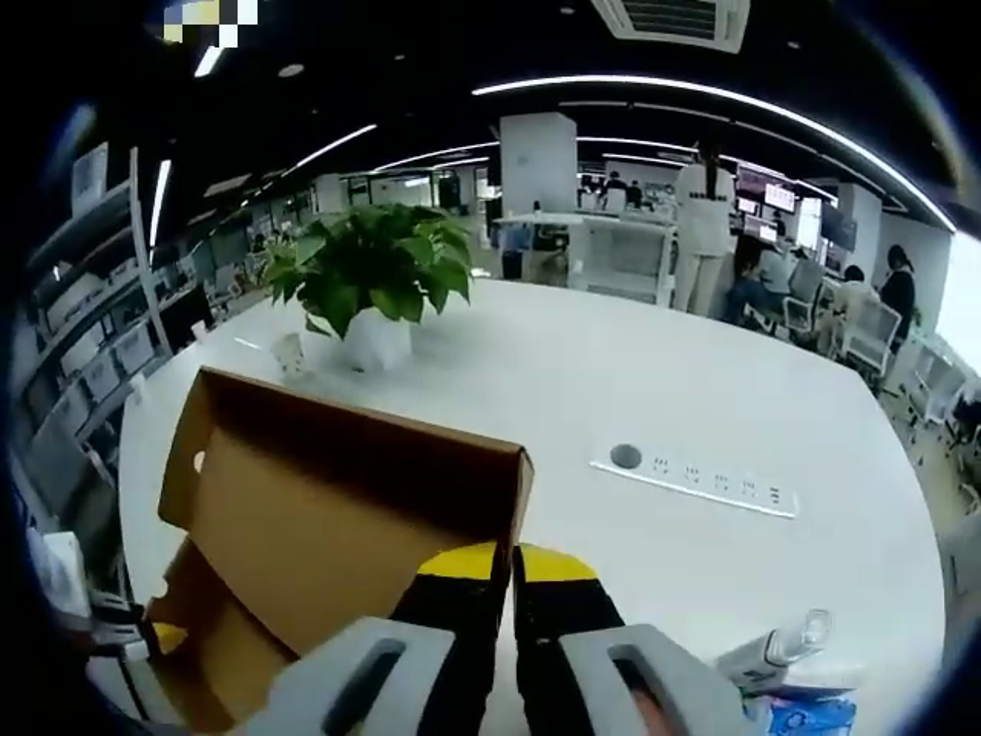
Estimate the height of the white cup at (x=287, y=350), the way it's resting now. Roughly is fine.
In this pose, the height of the white cup at (x=287, y=350) is 8 cm.
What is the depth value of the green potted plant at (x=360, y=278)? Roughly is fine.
The green potted plant at (x=360, y=278) appears at a camera distance of 42 cm.
